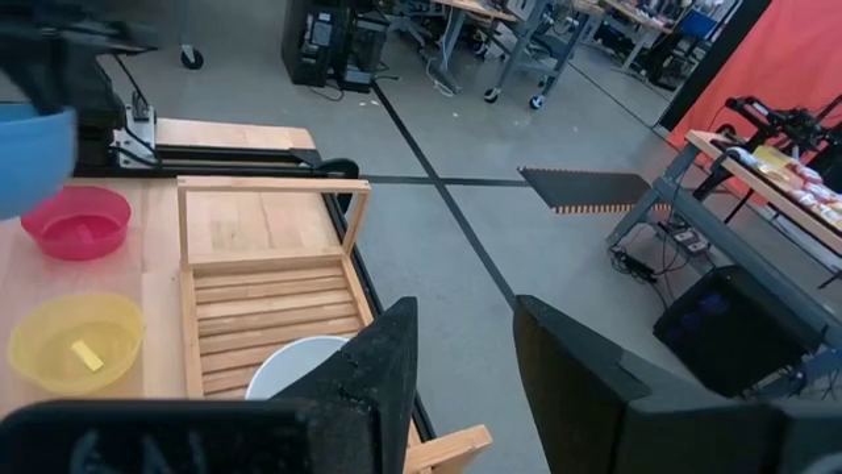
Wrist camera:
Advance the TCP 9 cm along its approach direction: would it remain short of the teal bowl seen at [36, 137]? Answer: yes
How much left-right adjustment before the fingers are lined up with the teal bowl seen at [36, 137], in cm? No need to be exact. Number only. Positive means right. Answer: -28
